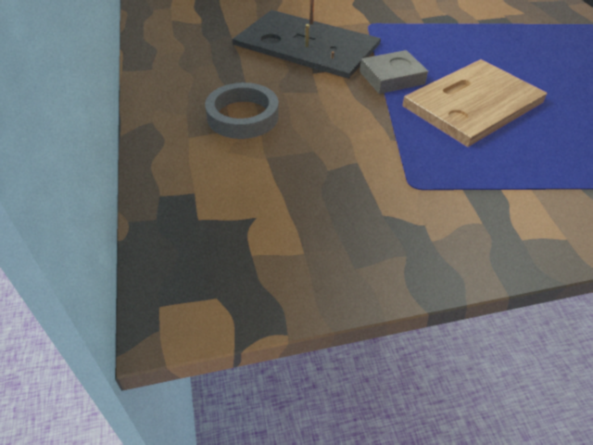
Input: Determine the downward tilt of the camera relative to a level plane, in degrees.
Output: 47
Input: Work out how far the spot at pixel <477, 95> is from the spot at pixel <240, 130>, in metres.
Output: 0.347
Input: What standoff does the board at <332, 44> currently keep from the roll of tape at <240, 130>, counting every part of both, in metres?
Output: 0.113
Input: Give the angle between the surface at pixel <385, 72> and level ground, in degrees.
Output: 0
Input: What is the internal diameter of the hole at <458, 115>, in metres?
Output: 0.027
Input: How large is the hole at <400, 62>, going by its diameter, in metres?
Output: 0.033
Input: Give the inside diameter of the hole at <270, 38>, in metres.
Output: 0.035
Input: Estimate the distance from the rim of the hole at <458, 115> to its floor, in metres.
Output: 0.005
